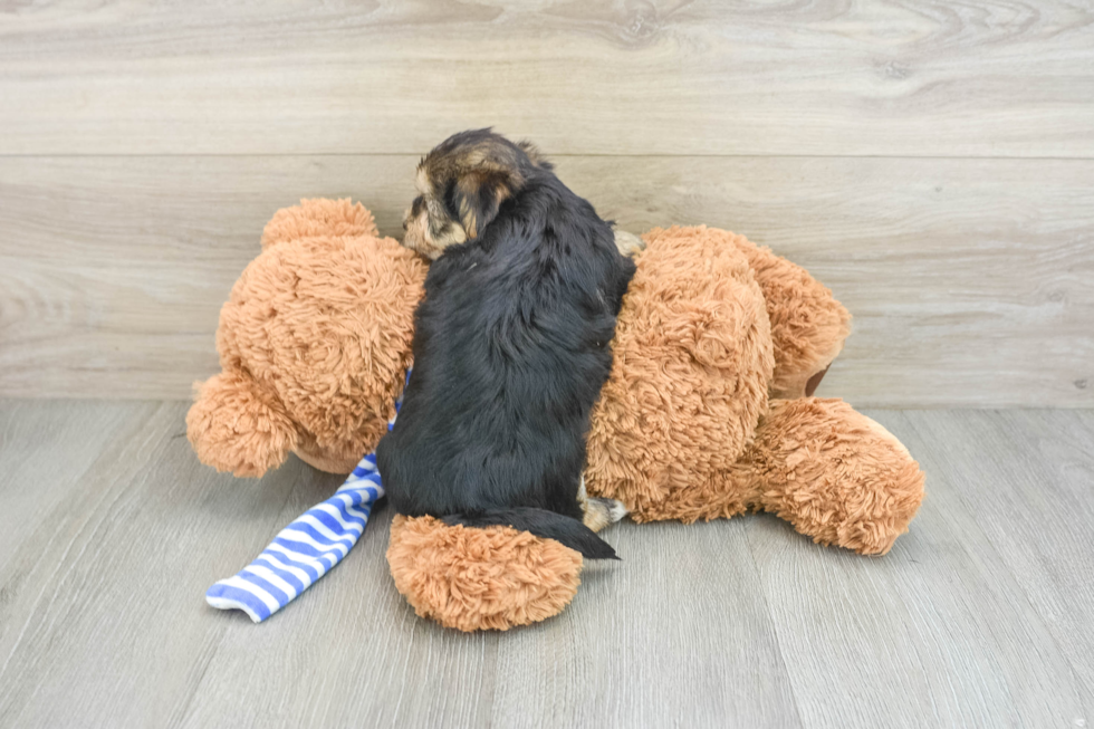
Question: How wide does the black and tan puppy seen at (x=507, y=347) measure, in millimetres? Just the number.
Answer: 122

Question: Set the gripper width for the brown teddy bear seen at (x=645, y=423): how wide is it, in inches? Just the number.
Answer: 10.4

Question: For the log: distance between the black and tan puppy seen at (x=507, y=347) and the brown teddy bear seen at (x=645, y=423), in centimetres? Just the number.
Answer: 11.3

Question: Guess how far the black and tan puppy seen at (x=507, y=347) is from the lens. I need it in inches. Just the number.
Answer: 25.7

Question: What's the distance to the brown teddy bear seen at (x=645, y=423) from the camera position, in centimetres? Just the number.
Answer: 70.2

